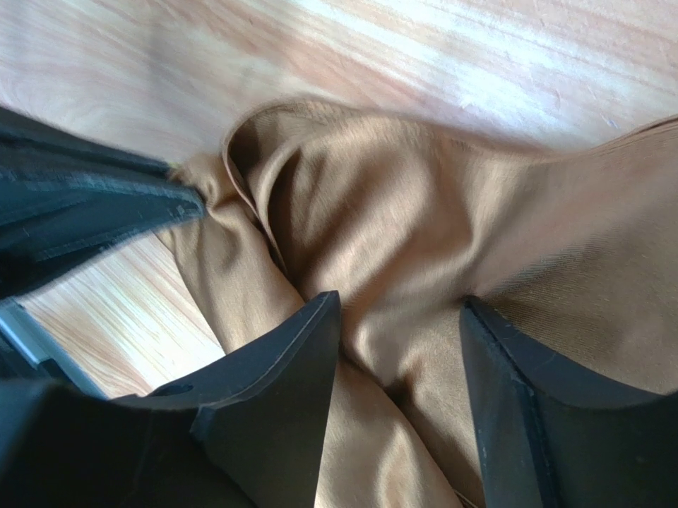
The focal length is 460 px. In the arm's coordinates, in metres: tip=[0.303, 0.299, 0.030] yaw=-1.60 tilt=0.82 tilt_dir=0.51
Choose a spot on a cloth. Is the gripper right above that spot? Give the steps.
Cloth: at (621, 240)
Where the gripper would land: (413, 297)
Error right in the image: about 0.063 m
Error up in the image: about 0.025 m
Image right, in the arm's axes = (cos(yaw), sin(yaw)) = (cos(-1.60), sin(-1.60)) = (-0.029, -1.000)
Image up, in the arm's axes = (-sin(yaw), cos(yaw)) = (1.000, -0.029)
Move = error right * image right + error up * image up = 0.063 * (-0.029, -1.000) + 0.025 * (1.000, -0.029) = (0.023, -0.064) m
Goal = tip + move = (0.303, 0.299) + (0.023, -0.064) = (0.326, 0.235) m
Distance to move = sqrt(0.023^2 + (-0.064)^2) = 0.068 m
Lined up (within 0.02 m)? 0.068 >= 0.02, so no
